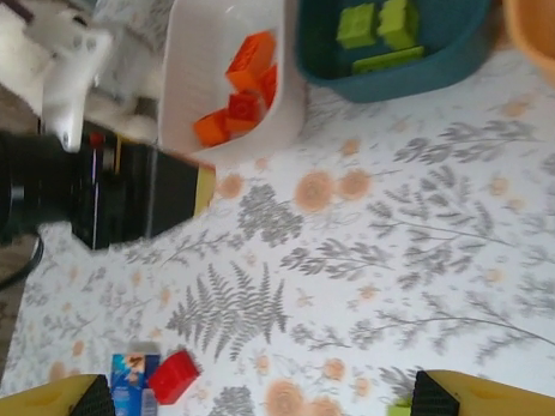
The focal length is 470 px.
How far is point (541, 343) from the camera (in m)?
0.308
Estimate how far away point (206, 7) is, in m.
0.570
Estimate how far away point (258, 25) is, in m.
0.551
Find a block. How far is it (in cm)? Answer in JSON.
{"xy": [356, 20], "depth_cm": 44.1}
